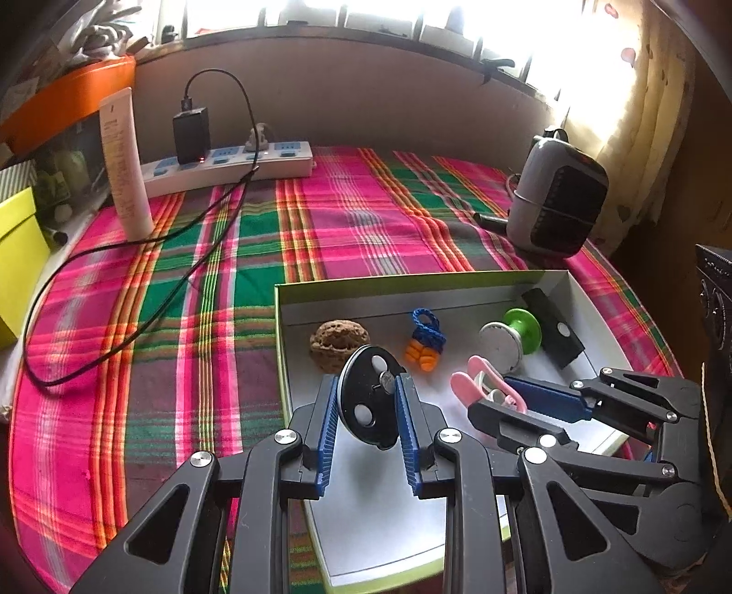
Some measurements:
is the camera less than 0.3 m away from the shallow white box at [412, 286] Yep.
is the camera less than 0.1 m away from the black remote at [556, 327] Nope.
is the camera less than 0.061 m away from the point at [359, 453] Nope.
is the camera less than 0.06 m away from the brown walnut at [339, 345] Nope.
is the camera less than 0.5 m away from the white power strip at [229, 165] Yep.
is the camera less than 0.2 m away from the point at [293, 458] Yep.
